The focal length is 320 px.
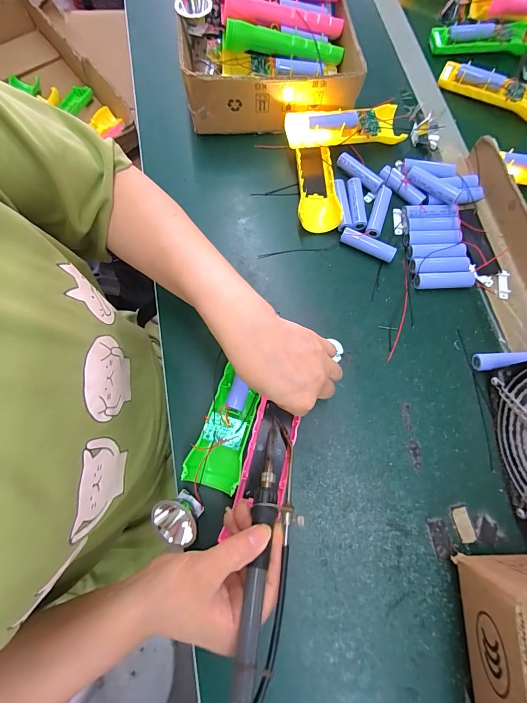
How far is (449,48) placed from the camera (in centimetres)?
45.4

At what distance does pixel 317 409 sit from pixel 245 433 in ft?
0.260

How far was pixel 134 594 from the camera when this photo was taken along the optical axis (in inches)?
9.58

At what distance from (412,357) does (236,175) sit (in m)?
0.315

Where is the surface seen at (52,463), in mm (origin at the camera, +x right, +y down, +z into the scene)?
(-118, 62, 192)

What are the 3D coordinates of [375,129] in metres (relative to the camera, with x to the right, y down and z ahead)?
(0.142, -0.281, 0.384)

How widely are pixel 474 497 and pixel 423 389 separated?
11.0 centimetres

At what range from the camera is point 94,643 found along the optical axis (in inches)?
9.21

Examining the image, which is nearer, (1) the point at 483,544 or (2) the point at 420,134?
(1) the point at 483,544

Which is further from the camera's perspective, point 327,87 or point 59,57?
point 59,57

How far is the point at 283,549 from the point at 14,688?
18.5 centimetres

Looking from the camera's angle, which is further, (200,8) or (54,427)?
(200,8)

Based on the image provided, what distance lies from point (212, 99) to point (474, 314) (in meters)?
0.397

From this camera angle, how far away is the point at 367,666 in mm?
292

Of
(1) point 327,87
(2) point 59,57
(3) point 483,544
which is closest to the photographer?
(3) point 483,544

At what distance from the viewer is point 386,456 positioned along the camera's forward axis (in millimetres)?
329

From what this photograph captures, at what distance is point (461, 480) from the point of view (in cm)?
32.4

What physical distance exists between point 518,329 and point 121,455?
0.416 m

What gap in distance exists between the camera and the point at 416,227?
374mm

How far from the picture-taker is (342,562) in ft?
1.012

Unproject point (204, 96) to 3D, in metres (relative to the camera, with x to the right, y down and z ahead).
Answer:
(-0.068, -0.300, 0.360)

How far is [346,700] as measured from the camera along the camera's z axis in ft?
0.940

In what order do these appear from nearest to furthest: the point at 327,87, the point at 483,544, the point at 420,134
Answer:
the point at 483,544 < the point at 327,87 < the point at 420,134
